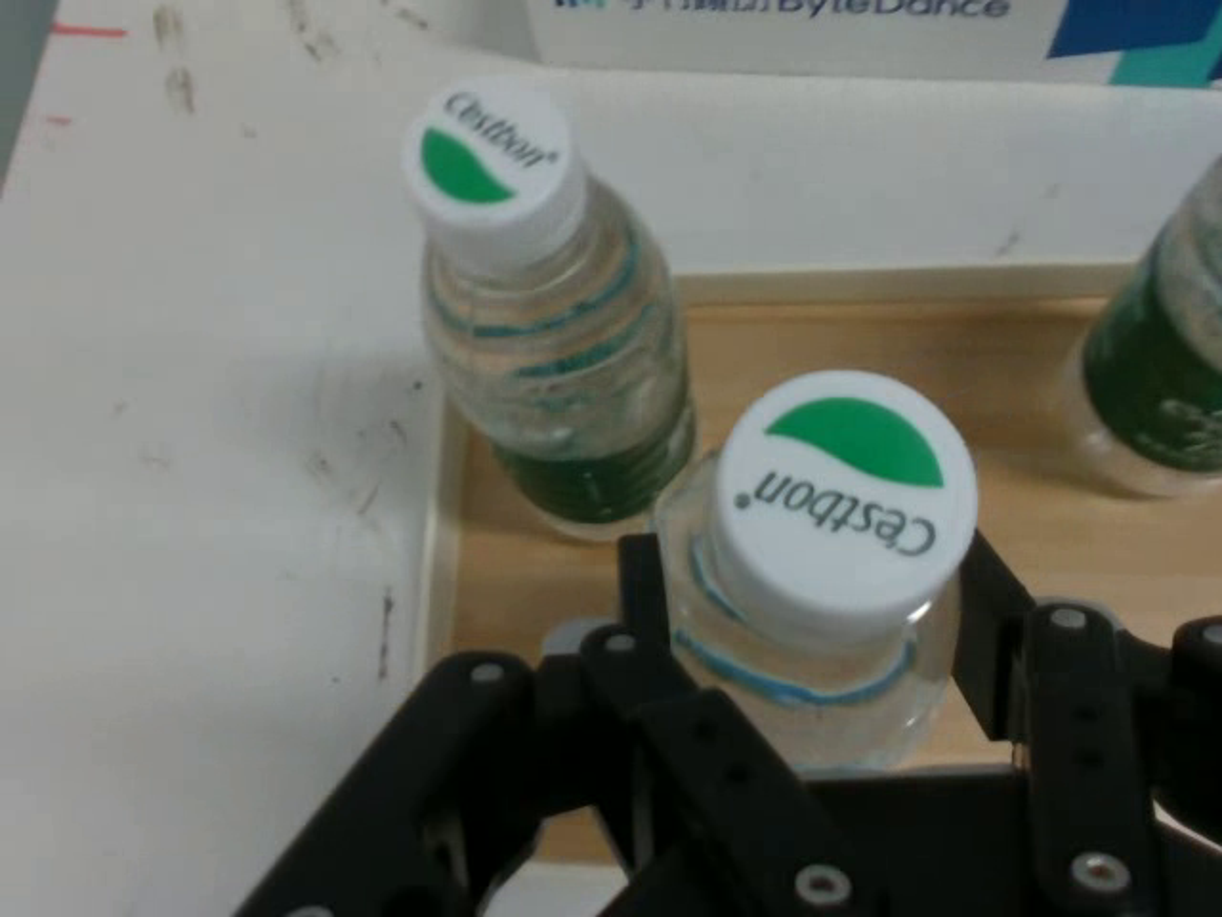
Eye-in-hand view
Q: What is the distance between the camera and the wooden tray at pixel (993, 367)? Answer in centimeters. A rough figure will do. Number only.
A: 38
